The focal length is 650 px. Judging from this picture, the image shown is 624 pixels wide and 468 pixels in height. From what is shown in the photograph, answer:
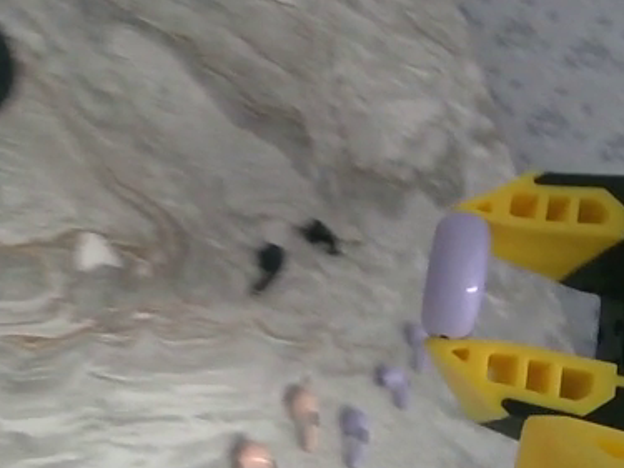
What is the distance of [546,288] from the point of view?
0.75 metres

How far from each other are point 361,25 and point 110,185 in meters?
0.34

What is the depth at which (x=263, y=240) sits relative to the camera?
389 mm

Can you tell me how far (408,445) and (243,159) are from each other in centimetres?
22.2

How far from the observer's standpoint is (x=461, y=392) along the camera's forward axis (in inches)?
9.11

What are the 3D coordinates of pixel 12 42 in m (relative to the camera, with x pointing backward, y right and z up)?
(-0.282, -0.138, 0.088)

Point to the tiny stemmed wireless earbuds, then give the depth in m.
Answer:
(302,410), 0.376 m

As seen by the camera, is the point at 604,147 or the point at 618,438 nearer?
the point at 618,438

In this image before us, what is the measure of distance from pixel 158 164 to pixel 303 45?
19.6cm

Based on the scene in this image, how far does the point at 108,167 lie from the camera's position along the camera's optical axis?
310 mm

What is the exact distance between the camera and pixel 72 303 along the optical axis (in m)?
0.28

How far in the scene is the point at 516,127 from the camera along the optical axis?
0.85 meters

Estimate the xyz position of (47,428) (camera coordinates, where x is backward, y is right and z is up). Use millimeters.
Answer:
(-252, -105, -78)

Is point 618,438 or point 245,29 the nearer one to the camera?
point 618,438

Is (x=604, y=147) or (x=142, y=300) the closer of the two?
(x=142, y=300)

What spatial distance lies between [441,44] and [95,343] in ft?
1.79

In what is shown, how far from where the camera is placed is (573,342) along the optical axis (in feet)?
2.73

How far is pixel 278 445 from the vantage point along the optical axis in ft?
1.16
